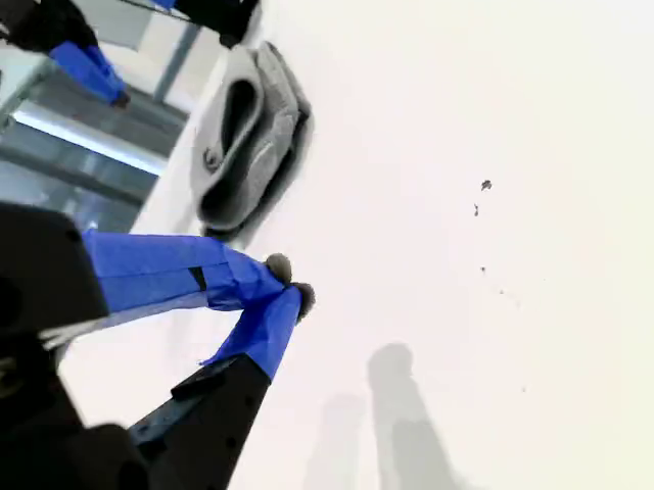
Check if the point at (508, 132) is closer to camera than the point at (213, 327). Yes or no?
yes
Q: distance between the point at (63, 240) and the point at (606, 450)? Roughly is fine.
The distance separating the point at (63, 240) and the point at (606, 450) is roughly 110 mm.
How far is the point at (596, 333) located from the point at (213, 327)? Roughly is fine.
The 3D distance between the point at (596, 333) and the point at (213, 327) comes to 218 mm.
